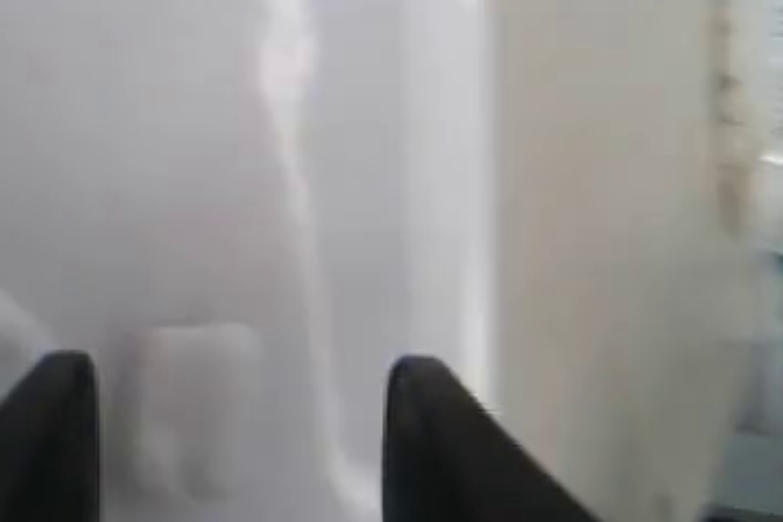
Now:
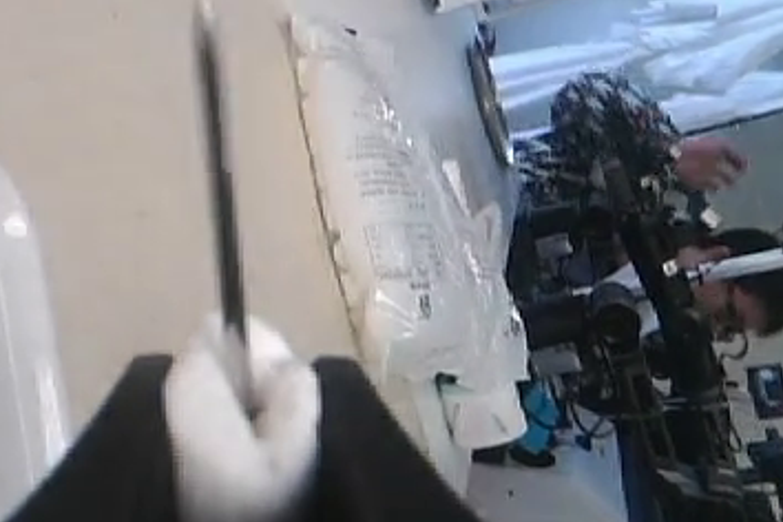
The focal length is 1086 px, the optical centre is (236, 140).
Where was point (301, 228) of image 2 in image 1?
[695, 65]
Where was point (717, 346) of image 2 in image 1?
out of view
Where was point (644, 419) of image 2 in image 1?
out of view
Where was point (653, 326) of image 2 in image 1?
out of view
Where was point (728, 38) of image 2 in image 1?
out of view
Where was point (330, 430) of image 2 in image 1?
on the gripper
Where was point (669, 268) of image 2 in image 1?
out of view
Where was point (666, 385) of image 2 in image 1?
out of view
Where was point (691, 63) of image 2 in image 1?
out of view
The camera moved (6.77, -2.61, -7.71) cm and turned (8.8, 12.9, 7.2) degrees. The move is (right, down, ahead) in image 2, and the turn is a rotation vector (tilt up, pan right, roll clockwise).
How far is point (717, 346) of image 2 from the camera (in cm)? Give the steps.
Same point in image 1: out of view, so can't triangulate
Depth by eye ≈ 143.2 cm
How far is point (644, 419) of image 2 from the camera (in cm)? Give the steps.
Same point in image 1: out of view, so can't triangulate
Depth by eye ≈ 145.3 cm
